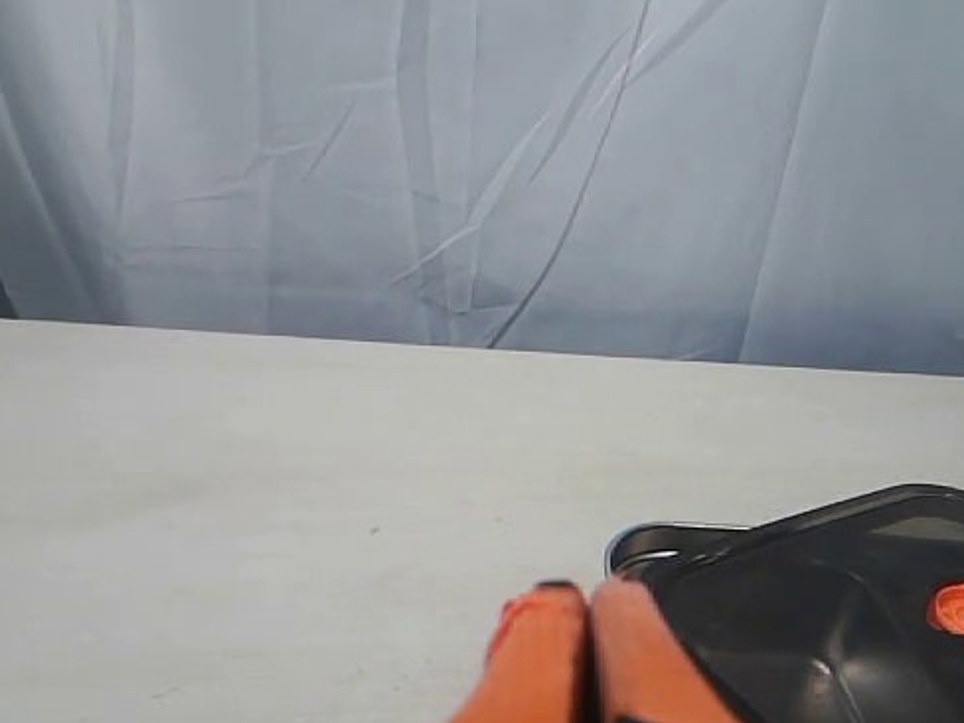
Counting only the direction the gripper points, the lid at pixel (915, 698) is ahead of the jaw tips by 0.23 meters.
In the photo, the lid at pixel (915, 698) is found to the right of the gripper.
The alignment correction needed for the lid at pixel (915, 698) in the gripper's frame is 0.14 meters right and 0.18 meters down.
